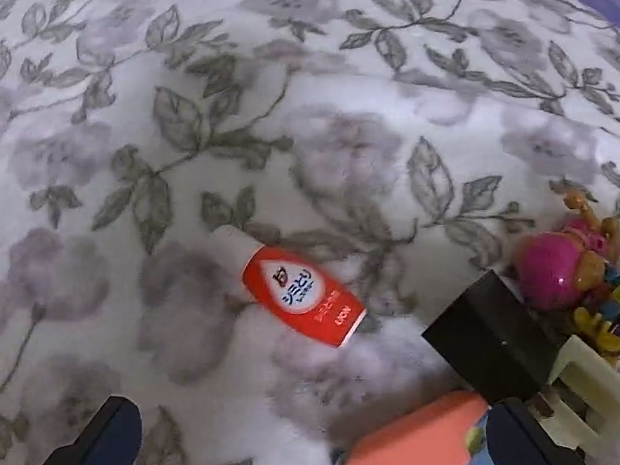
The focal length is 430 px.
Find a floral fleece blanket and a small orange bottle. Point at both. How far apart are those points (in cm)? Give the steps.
Floral fleece blanket: at (334, 72), depth ≈ 23.0 cm
Small orange bottle: at (287, 284), depth ≈ 17.7 cm
Offset in the image plane ≈ 12.5 cm
Depth offset = 23.0 - 17.7 = 5.3 cm
Straight-line distance = √(offset in the image plane² + depth offset²) = √(12.5² + 5.3²) = 13.6 cm
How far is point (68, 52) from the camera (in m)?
0.243
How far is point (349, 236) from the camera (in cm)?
20.5
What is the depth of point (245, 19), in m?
0.255
